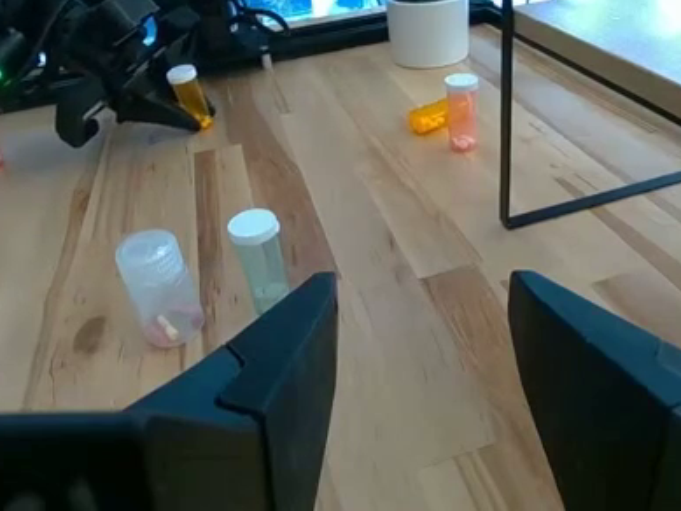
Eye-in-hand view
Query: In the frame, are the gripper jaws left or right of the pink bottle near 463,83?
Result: left
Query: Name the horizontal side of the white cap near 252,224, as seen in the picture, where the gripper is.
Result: right
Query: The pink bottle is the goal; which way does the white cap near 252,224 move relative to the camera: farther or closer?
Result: farther
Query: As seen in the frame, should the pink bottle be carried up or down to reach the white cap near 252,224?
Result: down
